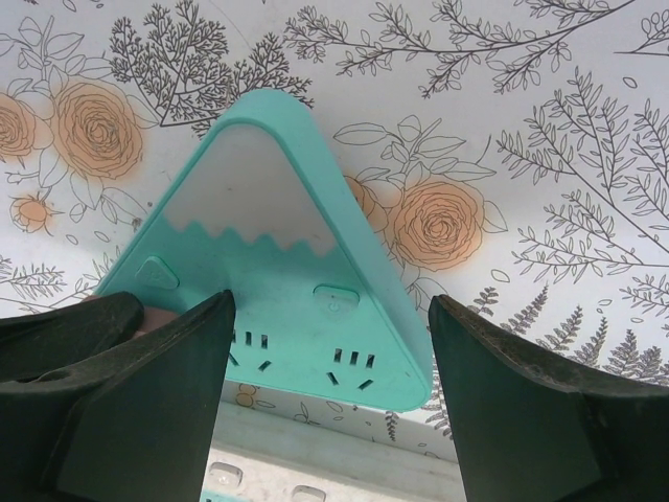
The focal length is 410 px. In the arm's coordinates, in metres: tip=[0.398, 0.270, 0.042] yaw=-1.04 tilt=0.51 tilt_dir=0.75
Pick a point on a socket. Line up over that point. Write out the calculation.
Socket: pixel (282, 261)
Where the gripper would land: (331, 302)
Gap right in the image ≈ -0.014 m
Gap up in the image ≈ 0.020 m
Image right, in the arm's axes = (cos(yaw), sin(yaw)) = (cos(-1.04), sin(-1.04)) = (0.506, -0.862)
Image up, in the arm's axes = (-sin(yaw), cos(yaw)) = (0.862, 0.506)
Move = gap right × image right + gap up × image up = -0.014 × (0.506, -0.862) + 0.020 × (0.862, 0.506) = (0.010, 0.022) m
New position = tip + move = (0.398, 0.270) + (0.010, 0.022) = (0.408, 0.292) m
Length of the move = √(0.010² + 0.022²) = 0.024 m
Lined up already (within 0.02 m)? 0.024 ≥ 0.02, so no
